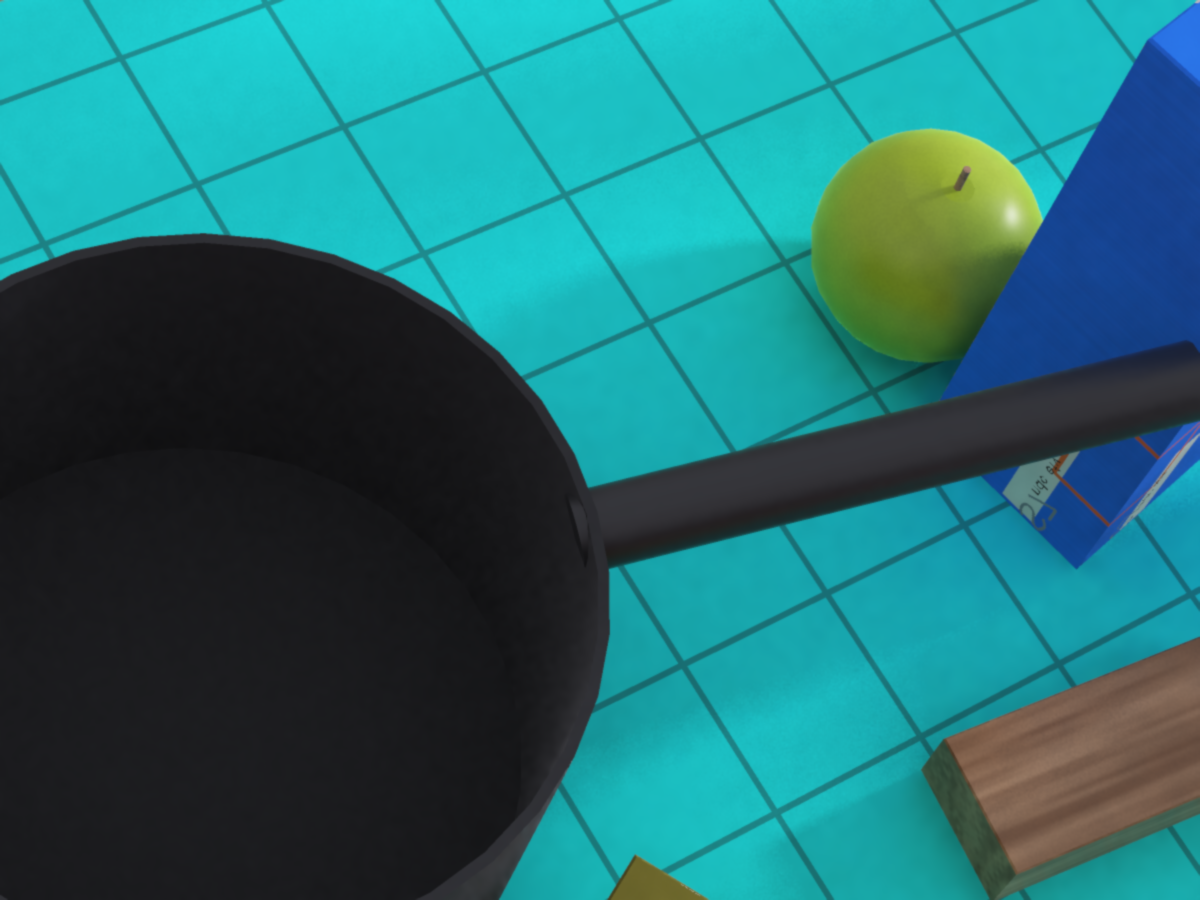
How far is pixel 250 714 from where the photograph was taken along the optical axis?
0.822 m

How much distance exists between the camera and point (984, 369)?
87.0 cm

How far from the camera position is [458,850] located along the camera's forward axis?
81.4 cm

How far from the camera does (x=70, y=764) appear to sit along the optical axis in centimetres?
80.6

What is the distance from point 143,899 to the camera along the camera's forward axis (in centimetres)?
79.1

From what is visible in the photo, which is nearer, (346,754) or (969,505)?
(346,754)

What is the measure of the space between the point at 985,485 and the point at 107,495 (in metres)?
0.272

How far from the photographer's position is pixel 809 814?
0.842 metres

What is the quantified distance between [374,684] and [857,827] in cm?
14.7

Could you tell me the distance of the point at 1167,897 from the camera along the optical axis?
2.788 feet

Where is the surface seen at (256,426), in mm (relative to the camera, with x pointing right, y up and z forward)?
(-101, 7, 846)

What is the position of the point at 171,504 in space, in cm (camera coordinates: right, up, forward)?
(-12.6, -1.6, 84.8)

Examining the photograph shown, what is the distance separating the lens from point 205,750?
0.814 m

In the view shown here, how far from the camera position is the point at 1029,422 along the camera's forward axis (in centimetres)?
75.7

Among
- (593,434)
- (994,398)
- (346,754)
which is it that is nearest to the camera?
(994,398)

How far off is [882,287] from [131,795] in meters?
0.269

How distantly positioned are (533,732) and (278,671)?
77 millimetres

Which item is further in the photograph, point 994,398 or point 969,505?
point 969,505

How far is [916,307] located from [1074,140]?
0.442 feet

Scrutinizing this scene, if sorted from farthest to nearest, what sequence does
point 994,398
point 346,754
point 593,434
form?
1. point 593,434
2. point 346,754
3. point 994,398

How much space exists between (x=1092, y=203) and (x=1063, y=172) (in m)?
0.184

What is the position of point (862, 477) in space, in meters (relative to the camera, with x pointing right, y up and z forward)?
(0.068, -0.007, 0.753)
